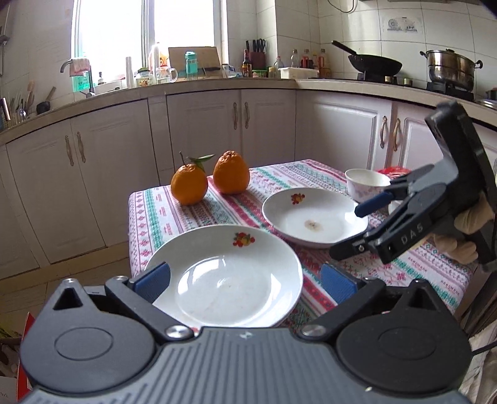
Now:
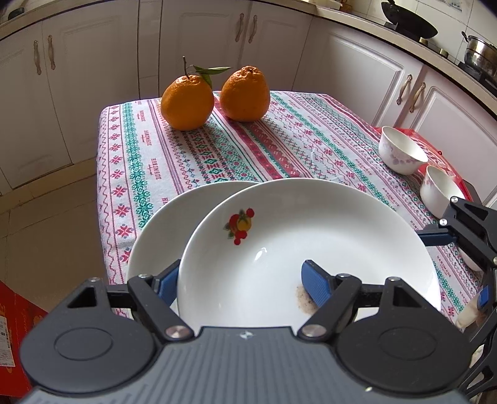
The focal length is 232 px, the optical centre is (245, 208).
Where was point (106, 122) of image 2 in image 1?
[134, 202]
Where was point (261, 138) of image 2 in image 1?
[245, 202]
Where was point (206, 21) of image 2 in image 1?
[206, 114]
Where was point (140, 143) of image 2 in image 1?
[158, 215]
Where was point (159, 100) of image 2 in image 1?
[170, 185]
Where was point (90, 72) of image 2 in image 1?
[116, 166]
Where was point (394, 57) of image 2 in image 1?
[368, 106]
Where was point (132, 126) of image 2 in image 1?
[153, 204]
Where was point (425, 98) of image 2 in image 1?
[403, 132]
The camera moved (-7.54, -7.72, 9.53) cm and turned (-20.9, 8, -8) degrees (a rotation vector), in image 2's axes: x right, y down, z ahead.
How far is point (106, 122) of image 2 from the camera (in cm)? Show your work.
Same point in image 1: (134, 202)
Lens distortion: too large to triangulate
Depth by eye ≈ 31.2 cm
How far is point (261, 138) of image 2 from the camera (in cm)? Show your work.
Same point in image 1: (245, 202)
Lens distortion: small
Without the rotation = (245, 202) rotated by (20.9, -8, 8) degrees = (218, 110)
Shift in x = 218 - 261 = -43 px
Pixels from centre = 218 - 245 = -27 px
Depth = (focal length × move right - pixels from centre × move ahead) / shift = (232 × (-7.54) - (-27) × 9.53) / (-43) = (-1749.28 - (-257.31)) / (-43) = -1491.97 / (-43) = 34.7 cm
